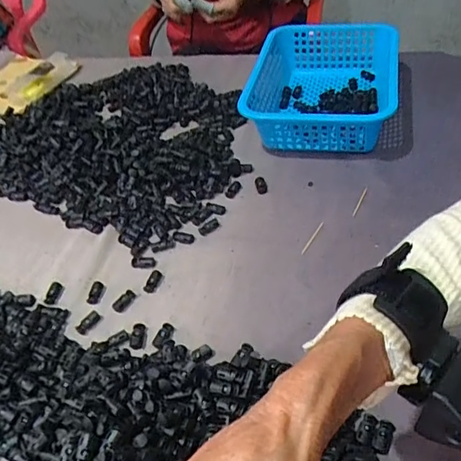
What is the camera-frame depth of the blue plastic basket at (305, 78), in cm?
74.5
